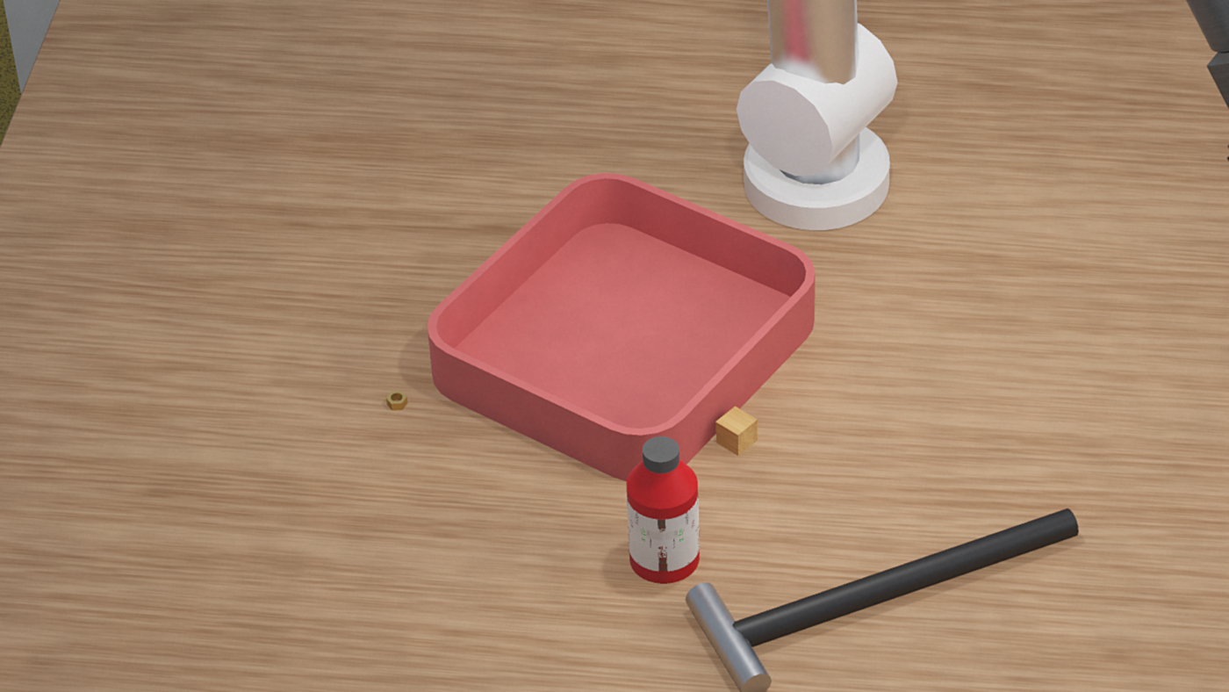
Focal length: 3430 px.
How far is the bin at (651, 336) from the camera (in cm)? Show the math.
Real size ≈ 27.3 cm
Edge pixels: (487, 259), (759, 388)
Size in pixels = √((759 - 487)² + (388 - 259)²) = 301 px
Distance from the camera = focal length · real size / size in pixels = 3430 · 27.3 / 301 = 311.1 cm
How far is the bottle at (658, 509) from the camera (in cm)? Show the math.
Real size ≈ 5.7 cm
Edge pixels: (628, 511), (698, 508)
Size in pixels = √((698 - 628)² + (511 - 508)²) = 70 px
Distance from the camera = focal length · real size / size in pixels = 3430 · 5.7 / 70 = 279.3 cm
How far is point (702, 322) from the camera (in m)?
3.080
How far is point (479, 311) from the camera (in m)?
3.078
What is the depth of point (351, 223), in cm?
320.1
